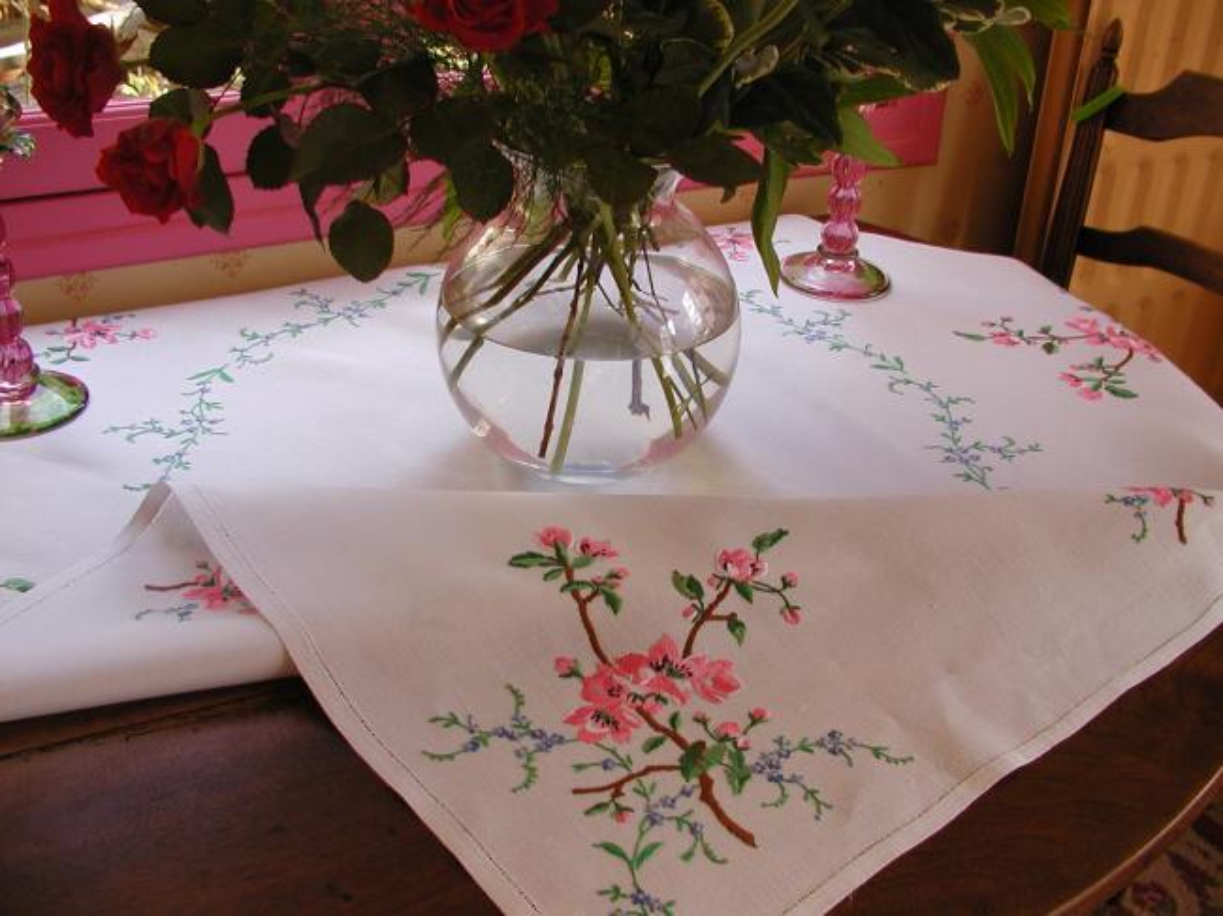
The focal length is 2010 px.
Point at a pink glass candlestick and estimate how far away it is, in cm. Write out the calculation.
Location: (838, 245)
Edges: (832, 298), (847, 157)
Span in pixels = √((847 - 832)² + (298 - 157)²) = 142 px
Physical span ≈ 11.3 cm
Distance from the camera = focal length · physical span / span in pixels = 2010 · 11.3 / 142 = 160.0 cm
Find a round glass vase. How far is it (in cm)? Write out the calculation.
Location: (587, 328)
Edges: (444, 369), (734, 290)
Span in pixels = √((734 - 444)² + (369 - 290)²) = 301 px
Physical span ≈ 18.2 cm
Distance from the camera = focal length · physical span / span in pixels = 2010 · 18.2 / 301 = 121.5 cm
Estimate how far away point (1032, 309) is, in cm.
155.5
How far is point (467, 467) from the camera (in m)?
1.293
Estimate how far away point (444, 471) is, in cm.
129.1
